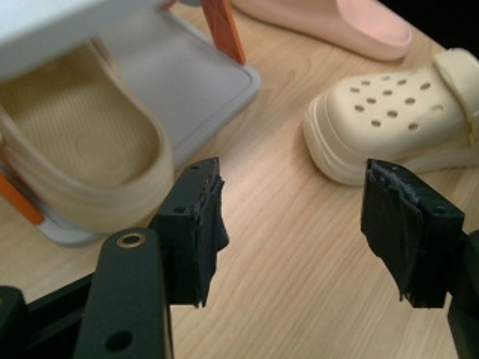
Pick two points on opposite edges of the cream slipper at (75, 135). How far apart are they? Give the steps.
Real size ≈ 8.3 cm
Opposite edges: (23, 180), (125, 93)
Apparent size = √((125 - 23)² + (180 - 93)²) = 134 px
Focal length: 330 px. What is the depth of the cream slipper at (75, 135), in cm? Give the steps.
Depth = focal length · real size / apparent size = 330 · 8.3 / 134 = 20.4 cm
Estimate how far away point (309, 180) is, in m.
0.308
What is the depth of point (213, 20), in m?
0.321
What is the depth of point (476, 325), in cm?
6.6
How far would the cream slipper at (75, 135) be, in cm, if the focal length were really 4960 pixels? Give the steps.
Depth = focal length · real size / apparent size = 4960 · 8.3 / 134 = 307.2 cm
